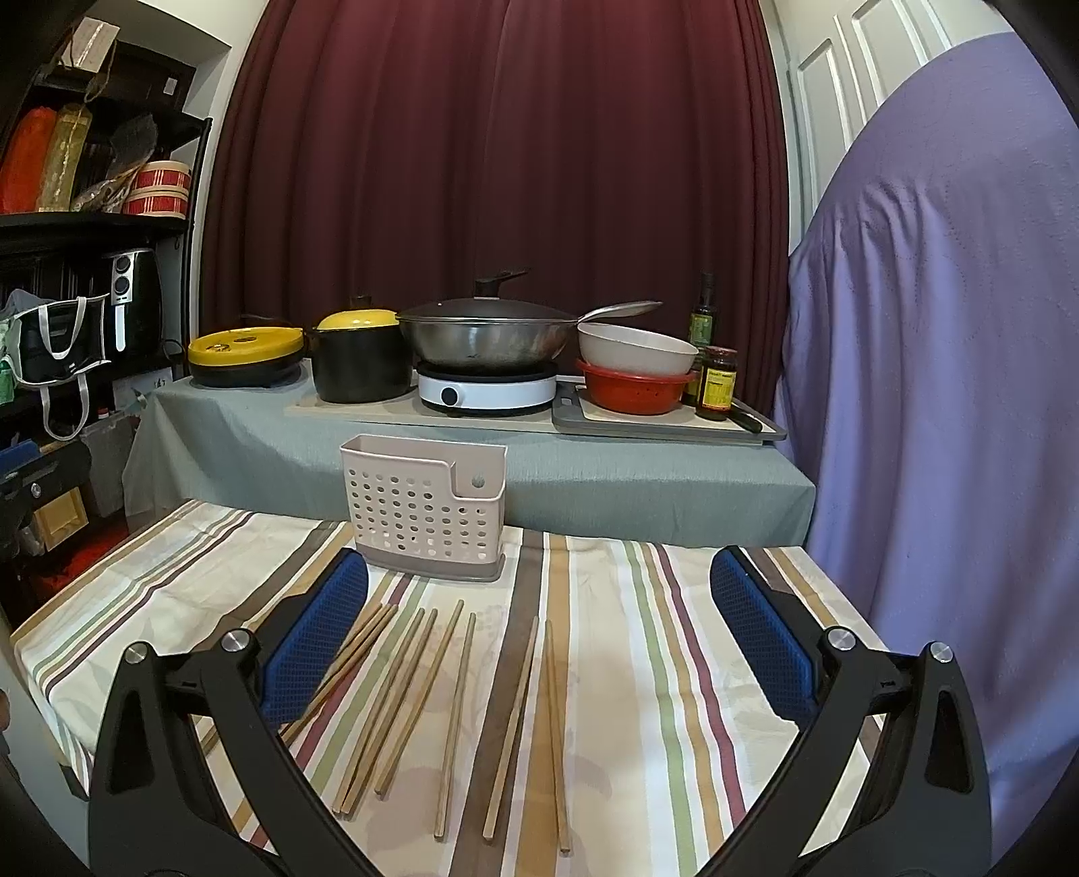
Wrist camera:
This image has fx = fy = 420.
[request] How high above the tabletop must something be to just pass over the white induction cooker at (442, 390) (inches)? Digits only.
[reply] 7
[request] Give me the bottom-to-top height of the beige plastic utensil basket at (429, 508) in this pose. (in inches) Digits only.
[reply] 6
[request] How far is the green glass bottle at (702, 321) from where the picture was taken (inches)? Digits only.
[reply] 29
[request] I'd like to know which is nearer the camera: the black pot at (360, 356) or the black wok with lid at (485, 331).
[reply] black wok with lid
